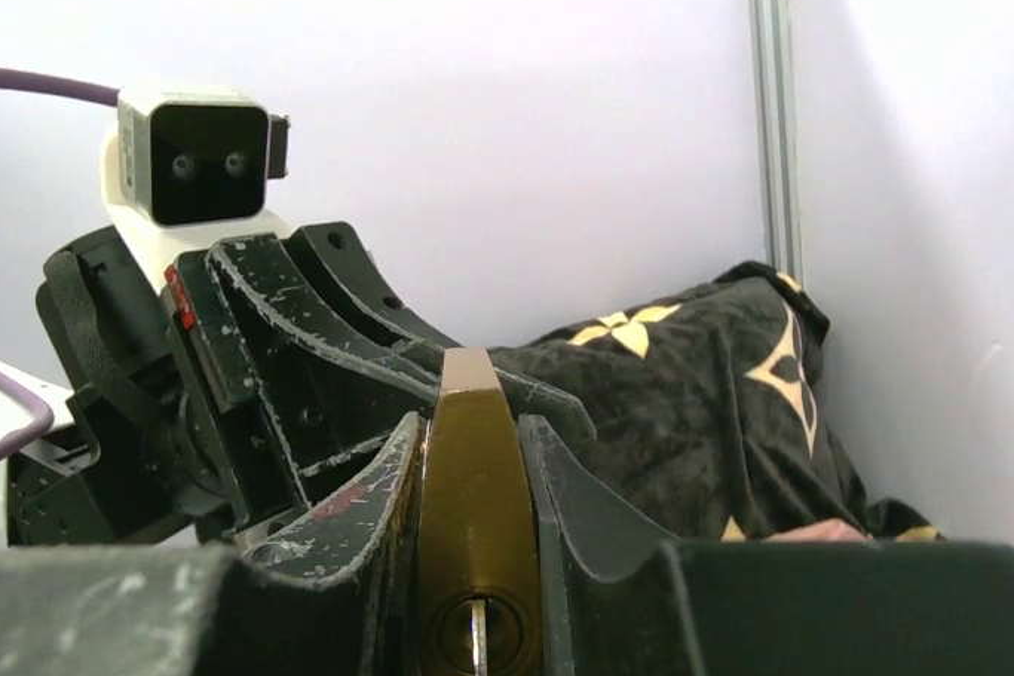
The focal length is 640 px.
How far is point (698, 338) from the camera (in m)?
0.639
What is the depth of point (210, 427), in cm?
19.4
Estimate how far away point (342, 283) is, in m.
0.206
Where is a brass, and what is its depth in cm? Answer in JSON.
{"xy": [475, 516], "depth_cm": 9.1}
